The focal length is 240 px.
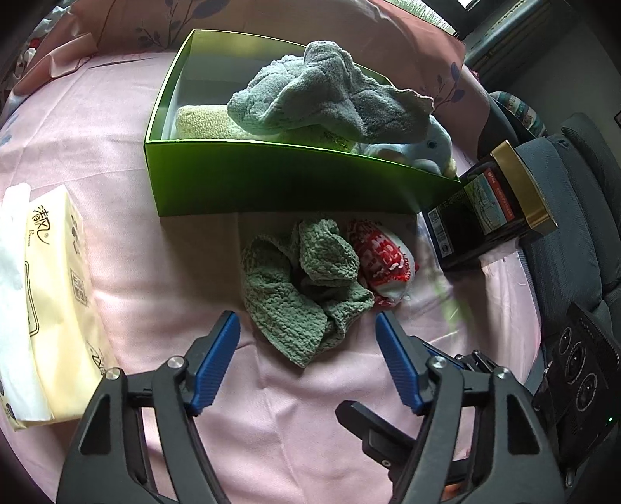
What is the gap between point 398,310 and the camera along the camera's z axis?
0.192m

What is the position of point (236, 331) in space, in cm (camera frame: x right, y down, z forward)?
(-3.7, 3.9, 10.9)

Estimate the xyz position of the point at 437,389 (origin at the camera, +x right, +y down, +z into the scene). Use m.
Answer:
(0.042, 0.045, 0.062)

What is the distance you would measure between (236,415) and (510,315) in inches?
17.48

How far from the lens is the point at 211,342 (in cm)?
8.5

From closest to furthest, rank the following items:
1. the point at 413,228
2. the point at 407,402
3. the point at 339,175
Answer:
the point at 407,402
the point at 339,175
the point at 413,228

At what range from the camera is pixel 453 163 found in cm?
19.4

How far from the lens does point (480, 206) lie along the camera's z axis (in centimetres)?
19.9

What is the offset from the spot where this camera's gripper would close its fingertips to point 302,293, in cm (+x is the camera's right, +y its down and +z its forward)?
(-0.6, -1.0, 1.9)

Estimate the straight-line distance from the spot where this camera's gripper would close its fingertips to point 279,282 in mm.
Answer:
28

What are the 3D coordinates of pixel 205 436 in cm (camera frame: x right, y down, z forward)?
(-6.2, 10.7, 9.8)

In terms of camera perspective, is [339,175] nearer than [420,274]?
Yes

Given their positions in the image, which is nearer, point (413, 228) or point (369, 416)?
point (369, 416)

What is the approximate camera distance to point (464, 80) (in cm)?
39.3

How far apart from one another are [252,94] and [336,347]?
0.180 m

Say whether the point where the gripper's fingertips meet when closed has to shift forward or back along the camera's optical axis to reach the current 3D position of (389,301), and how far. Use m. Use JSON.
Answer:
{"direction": "forward", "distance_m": 0.037}

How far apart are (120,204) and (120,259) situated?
0.044 m

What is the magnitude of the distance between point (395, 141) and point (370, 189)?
4.6cm

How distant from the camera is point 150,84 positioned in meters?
0.175

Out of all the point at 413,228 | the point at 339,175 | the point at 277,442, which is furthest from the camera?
the point at 413,228

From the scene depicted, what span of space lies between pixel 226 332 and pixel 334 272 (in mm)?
70

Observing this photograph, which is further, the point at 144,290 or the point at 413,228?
the point at 413,228

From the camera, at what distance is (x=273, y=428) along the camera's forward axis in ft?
0.382

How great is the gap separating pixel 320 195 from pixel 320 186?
0.045 feet

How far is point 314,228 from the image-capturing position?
0.453ft

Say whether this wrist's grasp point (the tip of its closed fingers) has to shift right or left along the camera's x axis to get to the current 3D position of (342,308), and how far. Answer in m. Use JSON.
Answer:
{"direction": "right", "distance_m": 0.019}

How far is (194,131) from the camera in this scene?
15.3cm
